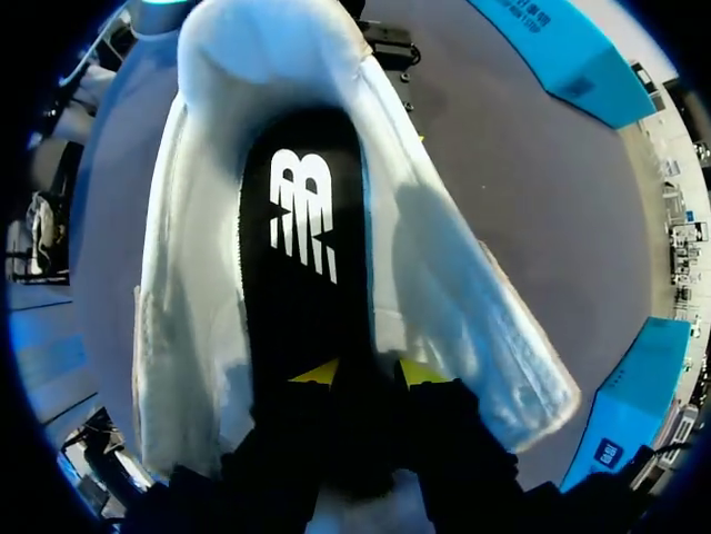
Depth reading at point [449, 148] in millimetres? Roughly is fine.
Approx. 144 mm.
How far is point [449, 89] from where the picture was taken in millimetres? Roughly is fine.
Approx. 144 mm.
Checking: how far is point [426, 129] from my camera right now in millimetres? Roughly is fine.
Approx. 142 mm.
